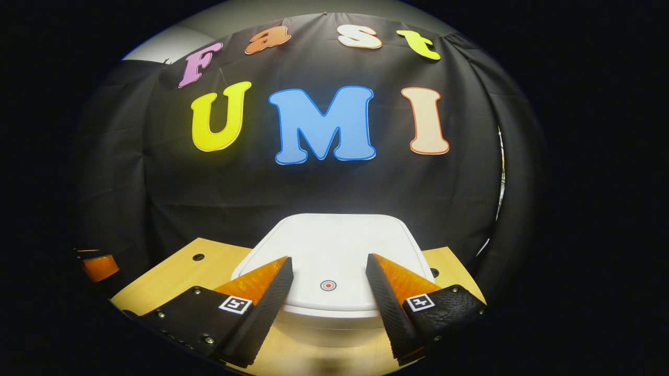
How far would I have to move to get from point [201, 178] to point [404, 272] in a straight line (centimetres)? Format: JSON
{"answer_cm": 71.5}

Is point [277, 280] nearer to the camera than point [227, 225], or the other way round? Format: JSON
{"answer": "point [277, 280]"}

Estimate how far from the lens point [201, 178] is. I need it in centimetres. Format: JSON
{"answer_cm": 51.1}

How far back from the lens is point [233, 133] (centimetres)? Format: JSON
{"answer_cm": 46.4}

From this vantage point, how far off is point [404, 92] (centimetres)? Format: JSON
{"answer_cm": 45.0}

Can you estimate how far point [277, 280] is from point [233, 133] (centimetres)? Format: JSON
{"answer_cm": 55.4}

